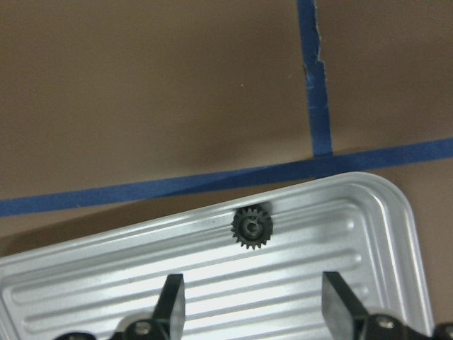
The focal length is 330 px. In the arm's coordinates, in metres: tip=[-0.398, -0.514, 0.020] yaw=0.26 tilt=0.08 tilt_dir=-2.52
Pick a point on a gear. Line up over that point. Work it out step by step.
Gear: at (252, 223)
Spot straight below the gripper: (252, 269)
Gap right in the image ≈ 0.000 m
Gap up in the image ≈ 0.028 m
Image right, in the arm's axes = (cos(yaw), sin(yaw)) = (cos(0.26), sin(0.26)) = (0.966, 0.257)
Image up, in the arm's axes = (-sin(yaw), cos(yaw)) = (-0.257, 0.966)
Move = gap right × image right + gap up × image up = 0.000 × (0.966, 0.257) + 0.028 × (-0.257, 0.966) = (-0.007, 0.027) m
New position = tip + move = (-0.398, -0.514) + (-0.007, 0.027) = (-0.405, -0.487) m
Distance to move = √((-0.007)² + 0.027²) = 0.028 m
Lined up already (within 0.02 m)? 0.028 ≥ 0.02, so no
